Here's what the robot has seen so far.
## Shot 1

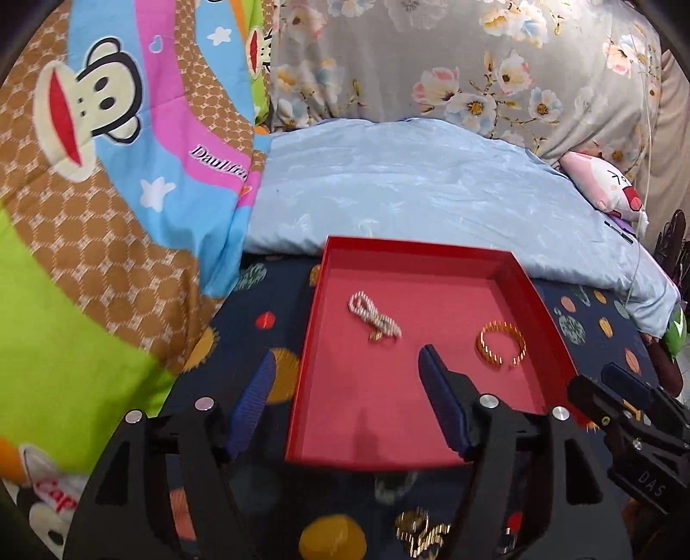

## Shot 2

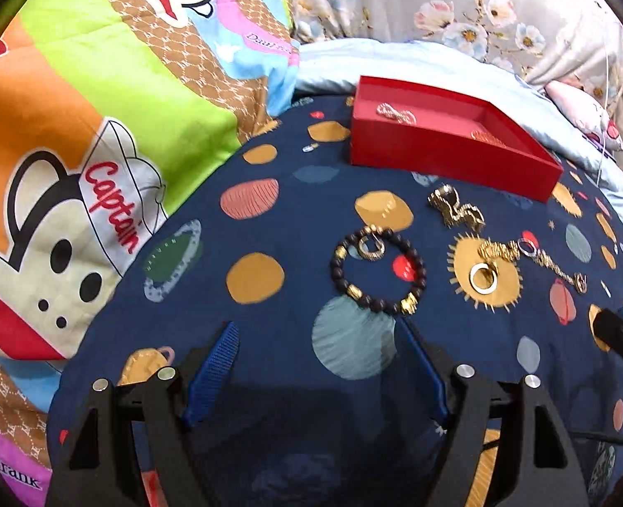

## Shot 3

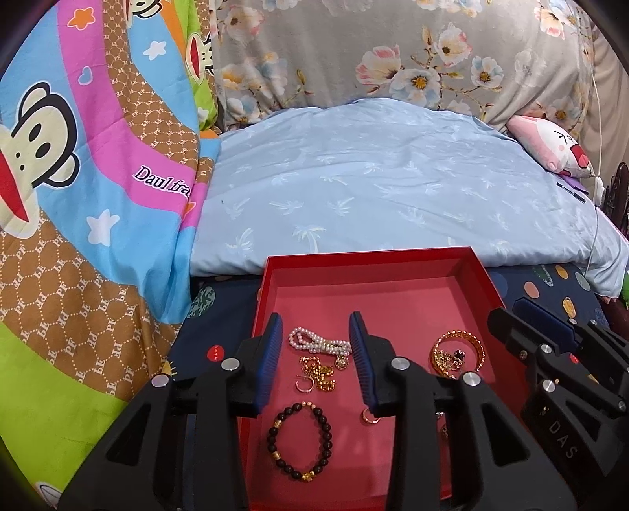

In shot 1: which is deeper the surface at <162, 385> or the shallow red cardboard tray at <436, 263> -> I think the shallow red cardboard tray at <436, 263>.
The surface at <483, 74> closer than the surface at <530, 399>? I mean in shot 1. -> No
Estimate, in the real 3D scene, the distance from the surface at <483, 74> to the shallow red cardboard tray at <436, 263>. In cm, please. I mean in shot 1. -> 90.9 centimeters
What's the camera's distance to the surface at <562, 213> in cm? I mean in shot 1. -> Around 48.5 centimeters.
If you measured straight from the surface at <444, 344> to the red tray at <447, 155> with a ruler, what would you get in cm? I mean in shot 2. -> Just about 16.6 centimeters.
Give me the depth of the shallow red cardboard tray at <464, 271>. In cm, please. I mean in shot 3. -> Roughly 25.5 centimeters.
